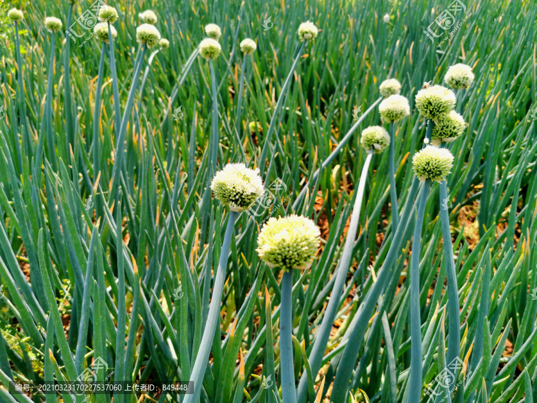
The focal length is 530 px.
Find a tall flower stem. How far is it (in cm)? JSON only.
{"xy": [450, 279], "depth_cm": 61.1}
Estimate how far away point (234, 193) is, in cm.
49.6
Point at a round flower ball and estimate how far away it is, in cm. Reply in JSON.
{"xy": [289, 242], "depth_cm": 44.2}
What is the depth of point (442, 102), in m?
0.605
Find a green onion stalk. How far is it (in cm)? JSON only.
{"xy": [123, 130], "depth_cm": 86.7}
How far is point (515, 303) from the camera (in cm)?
85.5
